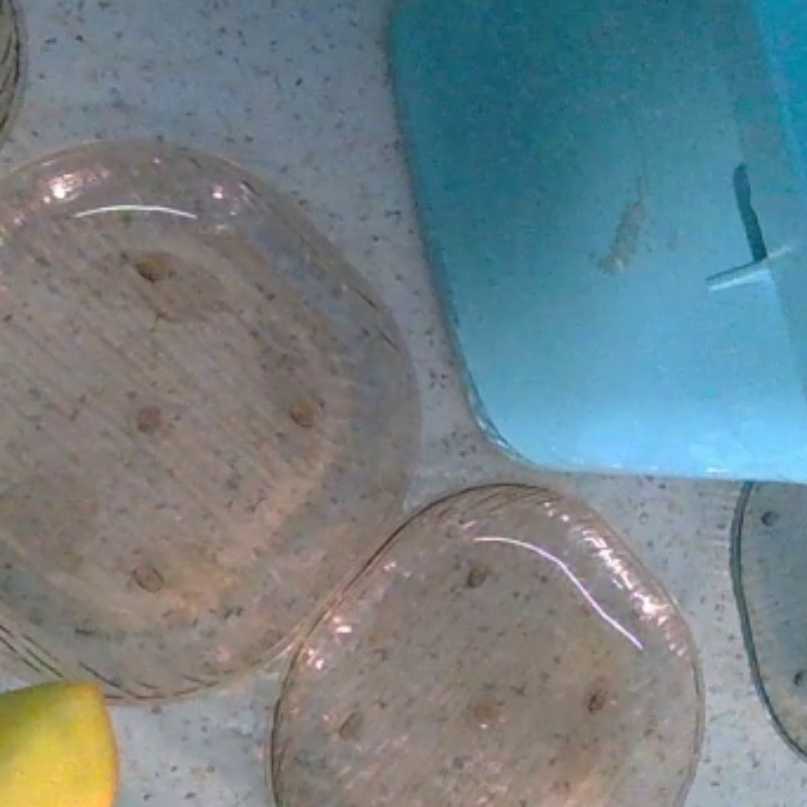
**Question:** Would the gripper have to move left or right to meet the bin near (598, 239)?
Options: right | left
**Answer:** right

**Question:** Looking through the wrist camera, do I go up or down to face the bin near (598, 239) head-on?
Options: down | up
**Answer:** up

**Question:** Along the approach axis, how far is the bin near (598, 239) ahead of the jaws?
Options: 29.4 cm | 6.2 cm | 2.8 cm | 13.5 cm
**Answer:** 13.5 cm

